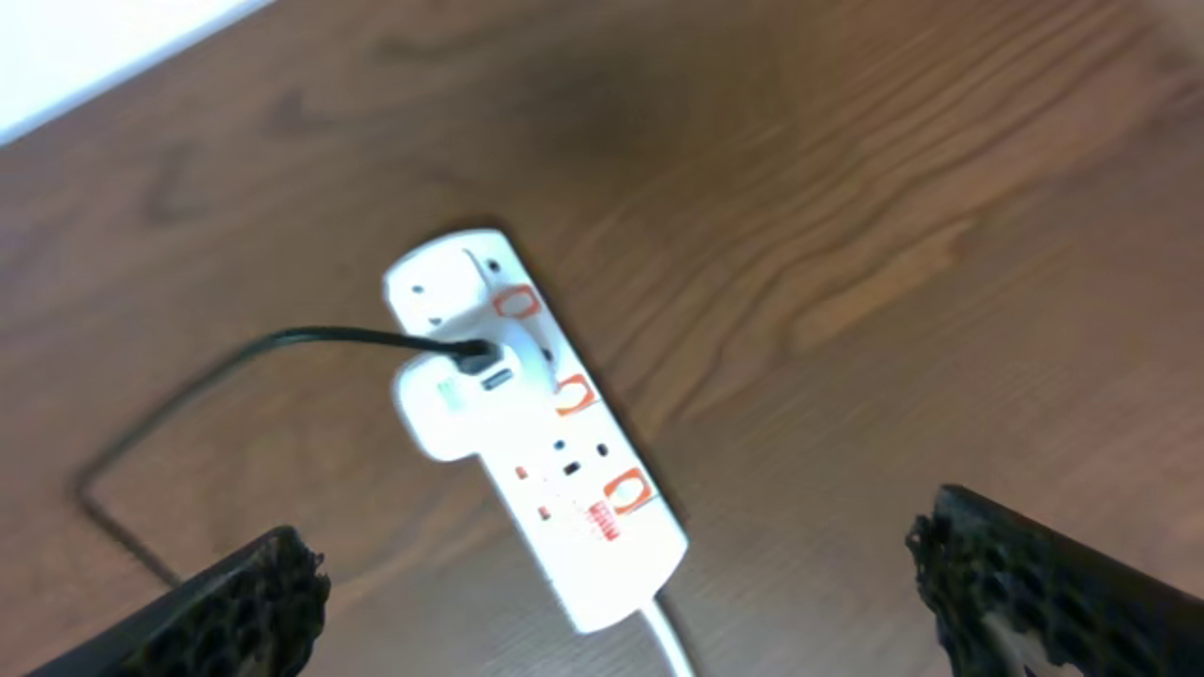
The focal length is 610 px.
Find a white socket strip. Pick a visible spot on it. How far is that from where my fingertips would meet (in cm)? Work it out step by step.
Where the fingertips would meet: pixel (595, 559), depth ≈ 9.5 cm
White socket strip: pixel (533, 422), depth ≈ 30.4 cm
Forward = object depth − fingertip depth = 30.4 − 9.5 = 20.9 cm
Right of the fingertips ≈ -3.1 cm
Down from the fingertips ≈ 0.8 cm
Total distance = √(forward² + right² + down²) = √(20.9² + (-3.1)² + 0.8²) = 21.1 cm
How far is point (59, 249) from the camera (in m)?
0.355
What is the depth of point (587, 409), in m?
0.308
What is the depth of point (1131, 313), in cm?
32.9
